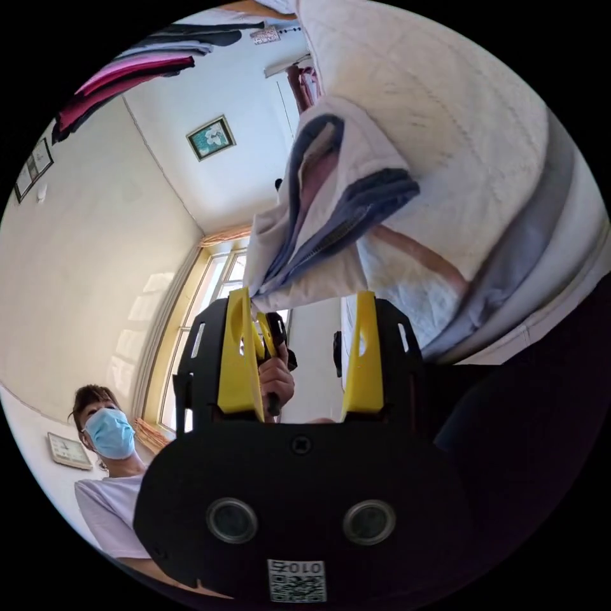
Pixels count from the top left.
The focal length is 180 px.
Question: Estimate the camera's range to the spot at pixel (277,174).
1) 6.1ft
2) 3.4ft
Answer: 1

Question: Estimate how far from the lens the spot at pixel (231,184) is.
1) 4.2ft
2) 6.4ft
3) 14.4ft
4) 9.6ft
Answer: 2

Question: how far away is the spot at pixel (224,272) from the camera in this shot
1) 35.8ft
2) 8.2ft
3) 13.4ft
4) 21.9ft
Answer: 2

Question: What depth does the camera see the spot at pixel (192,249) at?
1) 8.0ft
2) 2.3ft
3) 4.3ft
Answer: 1

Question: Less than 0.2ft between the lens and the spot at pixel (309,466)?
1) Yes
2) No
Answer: 1

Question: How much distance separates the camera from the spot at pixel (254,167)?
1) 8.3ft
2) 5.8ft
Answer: 2

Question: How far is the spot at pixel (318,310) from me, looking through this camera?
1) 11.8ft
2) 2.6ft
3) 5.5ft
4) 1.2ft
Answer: 3

